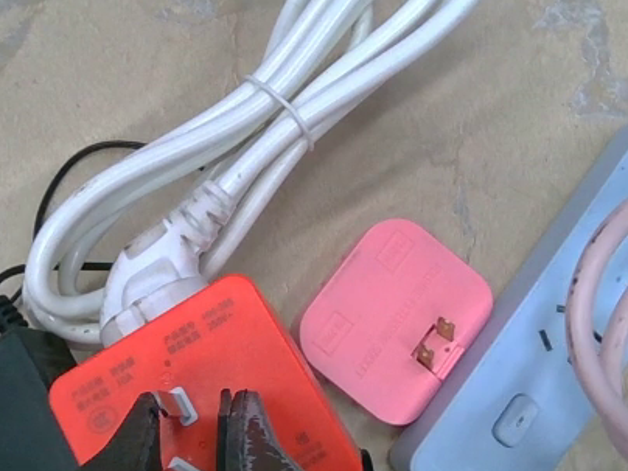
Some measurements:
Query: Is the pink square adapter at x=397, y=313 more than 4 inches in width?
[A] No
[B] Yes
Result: A
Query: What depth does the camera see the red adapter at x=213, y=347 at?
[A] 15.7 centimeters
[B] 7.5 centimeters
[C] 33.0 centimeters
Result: A
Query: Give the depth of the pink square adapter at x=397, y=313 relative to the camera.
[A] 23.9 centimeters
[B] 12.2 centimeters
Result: A
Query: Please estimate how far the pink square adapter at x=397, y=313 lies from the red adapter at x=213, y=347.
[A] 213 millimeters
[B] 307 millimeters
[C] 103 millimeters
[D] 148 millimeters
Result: C
